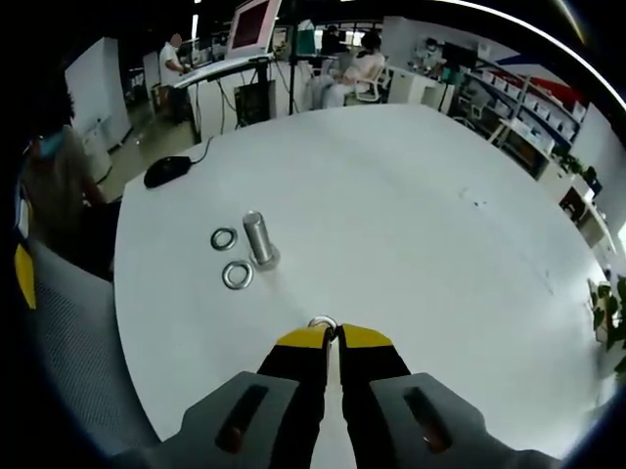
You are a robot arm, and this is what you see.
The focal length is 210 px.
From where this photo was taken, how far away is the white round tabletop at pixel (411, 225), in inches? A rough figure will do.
11 inches.
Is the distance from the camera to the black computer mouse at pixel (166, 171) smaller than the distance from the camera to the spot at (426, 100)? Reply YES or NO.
YES.
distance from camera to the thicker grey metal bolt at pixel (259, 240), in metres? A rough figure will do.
0.18 metres.
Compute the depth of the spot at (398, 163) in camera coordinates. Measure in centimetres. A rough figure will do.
37 centimetres.
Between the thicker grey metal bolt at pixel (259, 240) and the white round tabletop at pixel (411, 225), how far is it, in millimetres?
198 millimetres.
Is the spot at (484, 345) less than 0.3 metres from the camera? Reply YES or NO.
YES.
